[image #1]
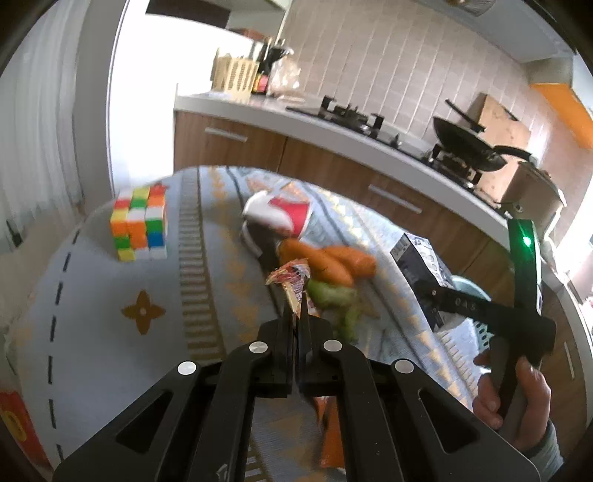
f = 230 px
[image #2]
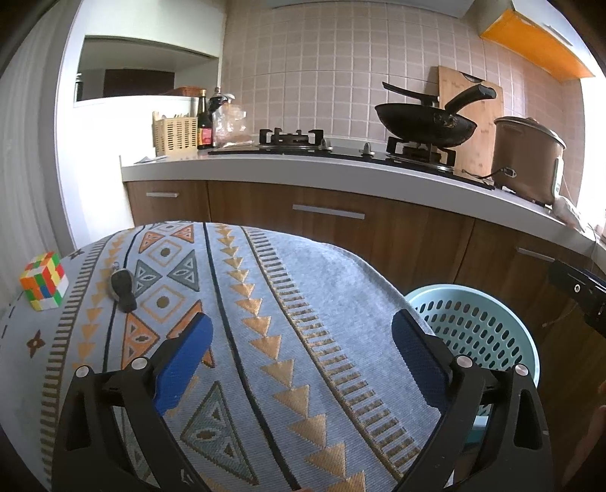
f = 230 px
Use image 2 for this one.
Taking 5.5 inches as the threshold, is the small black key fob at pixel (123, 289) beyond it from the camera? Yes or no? yes
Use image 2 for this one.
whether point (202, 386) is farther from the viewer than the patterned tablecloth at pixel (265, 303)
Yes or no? no
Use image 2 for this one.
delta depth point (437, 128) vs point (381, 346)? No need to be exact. The additional distance from the camera to point (437, 128), beyond point (381, 346), is 10 inches.
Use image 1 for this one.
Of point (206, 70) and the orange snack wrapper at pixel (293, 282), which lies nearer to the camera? Of point (206, 70) and the orange snack wrapper at pixel (293, 282), the shallower in depth is the orange snack wrapper at pixel (293, 282).
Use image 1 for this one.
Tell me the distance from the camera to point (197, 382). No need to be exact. From the lens, point (197, 382) is about 2 inches away.
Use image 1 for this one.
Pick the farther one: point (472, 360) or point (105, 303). Ranking point (472, 360) and point (105, 303) by depth, the farther comes out as point (472, 360).
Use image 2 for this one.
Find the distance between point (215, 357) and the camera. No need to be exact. The camera's distance to point (215, 357) comes out to 7 inches.
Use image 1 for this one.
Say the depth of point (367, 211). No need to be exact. Point (367, 211) has a depth from the camera of 16 inches.
